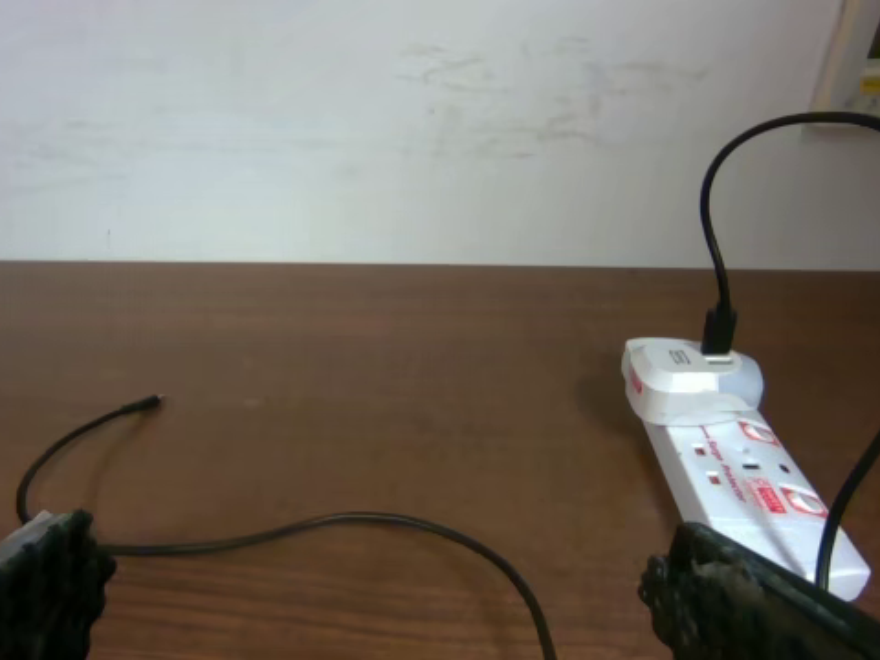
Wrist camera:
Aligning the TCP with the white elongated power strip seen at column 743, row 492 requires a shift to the right.
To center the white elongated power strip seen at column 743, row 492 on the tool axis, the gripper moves 7.1 in right and 5.1 in down.
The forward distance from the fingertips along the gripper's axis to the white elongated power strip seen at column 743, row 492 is 6.6 in.
